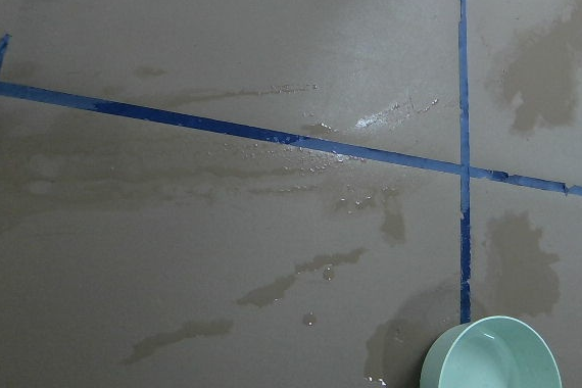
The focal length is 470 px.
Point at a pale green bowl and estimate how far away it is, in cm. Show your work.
Position in the image: (493, 351)
Endpoints: (429, 352), (549, 352)
Size in the image = 549 - 429 = 120 px
True size ~ 10.1 cm
Depth = focal length * true size / size in the image = 470 * 10.1 / 120 = 39.6 cm
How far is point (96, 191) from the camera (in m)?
0.338
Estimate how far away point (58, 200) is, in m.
0.328
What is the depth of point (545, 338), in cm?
44.4
